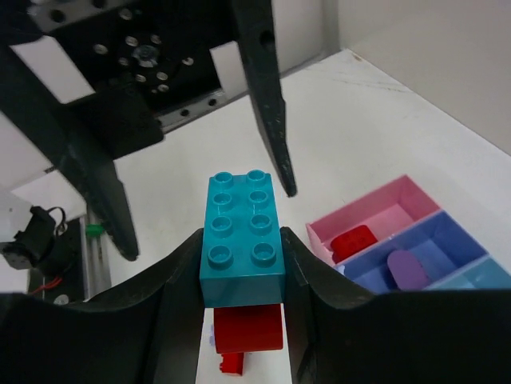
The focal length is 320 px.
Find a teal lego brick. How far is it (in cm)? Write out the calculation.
Pixel: (242, 262)
Endpoints: (203, 240), (279, 236)
Size in pixels = sqrt((279 - 203)^2 + (240 - 236)^2) = 76 px
Physical size ≈ 3.1 cm
Depth = focal length * physical size / size in pixels = 320 * 3.1 / 76 = 13.1 cm
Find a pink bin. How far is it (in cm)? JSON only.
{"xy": [398, 204], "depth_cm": 50.8}
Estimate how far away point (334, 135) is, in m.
0.638
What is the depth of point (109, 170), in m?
0.190
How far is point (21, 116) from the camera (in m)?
0.146
